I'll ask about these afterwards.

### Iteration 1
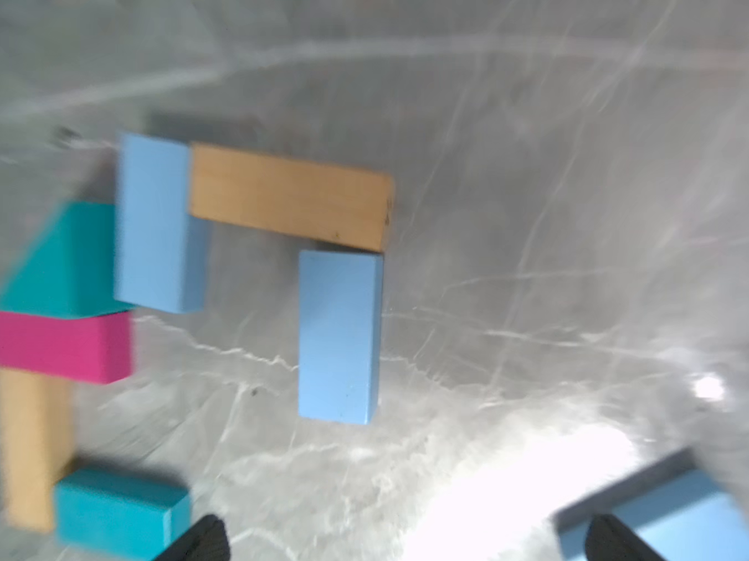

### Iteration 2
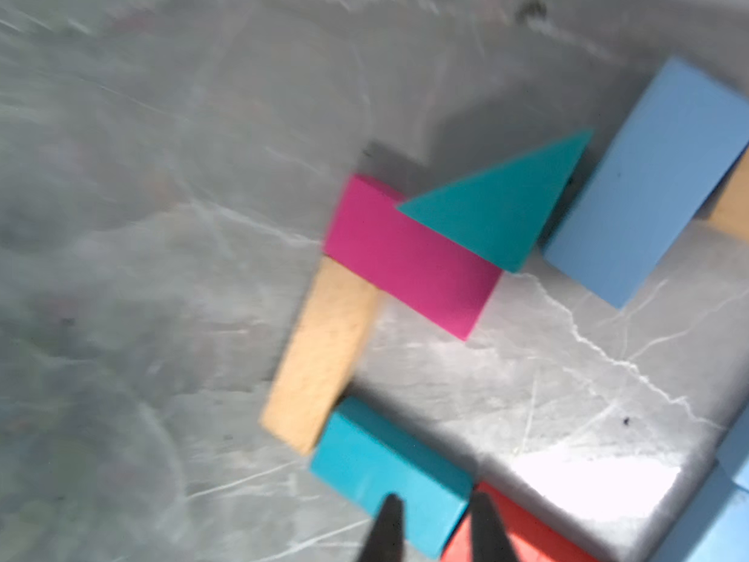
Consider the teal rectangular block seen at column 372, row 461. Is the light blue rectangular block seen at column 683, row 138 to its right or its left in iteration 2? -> right
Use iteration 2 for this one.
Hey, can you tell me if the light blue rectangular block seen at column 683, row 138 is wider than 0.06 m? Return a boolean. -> false
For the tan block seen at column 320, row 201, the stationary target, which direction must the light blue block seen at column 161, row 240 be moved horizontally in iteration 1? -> right
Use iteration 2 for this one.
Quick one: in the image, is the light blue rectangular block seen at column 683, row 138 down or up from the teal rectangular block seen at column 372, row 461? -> up
